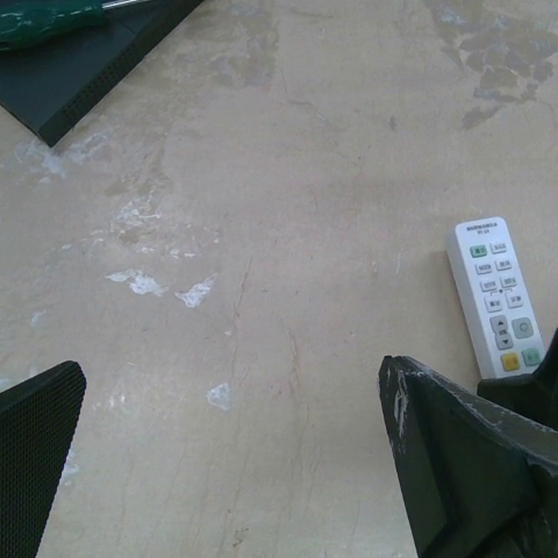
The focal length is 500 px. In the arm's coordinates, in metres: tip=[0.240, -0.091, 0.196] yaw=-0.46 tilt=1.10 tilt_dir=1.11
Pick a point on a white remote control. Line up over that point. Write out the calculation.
White remote control: at (491, 285)
Spot straight below the gripper: (246, 393)
Error right in the image ≈ 0.154 m
Error up in the image ≈ 0.066 m
Image right, in the arm's axes = (cos(yaw), sin(yaw)) = (cos(-0.46), sin(-0.46)) = (0.896, -0.444)
Image up, in the arm's axes = (-sin(yaw), cos(yaw)) = (0.444, 0.896)
Move = error right * image right + error up * image up = 0.154 * (0.896, -0.444) + 0.066 * (0.444, 0.896) = (0.167, -0.009) m
Goal = tip + move = (0.240, -0.091) + (0.167, -0.009) = (0.407, -0.100) m
Distance to move = sqrt(0.167^2 + (-0.009)^2) = 0.167 m
Lined up already (within 0.02 m)? 0.167 >= 0.02, so no
